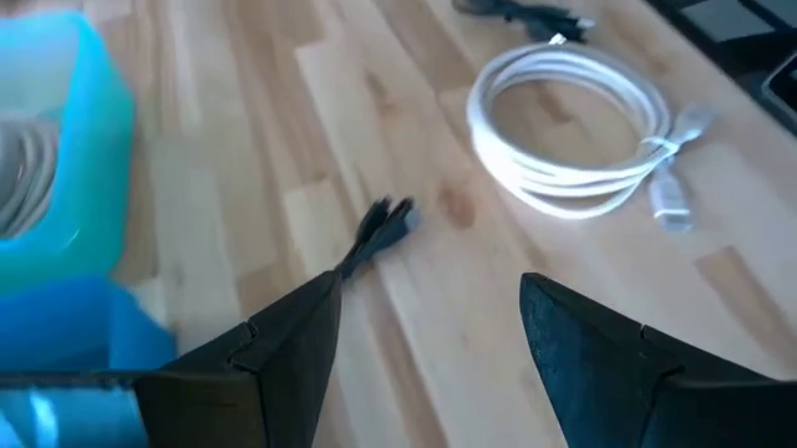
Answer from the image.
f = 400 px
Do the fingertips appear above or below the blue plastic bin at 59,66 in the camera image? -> Below
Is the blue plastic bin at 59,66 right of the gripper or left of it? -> Left
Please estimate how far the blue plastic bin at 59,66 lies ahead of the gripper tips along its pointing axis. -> 0.238 meters
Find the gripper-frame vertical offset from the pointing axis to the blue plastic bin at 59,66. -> Up: 0.067 meters
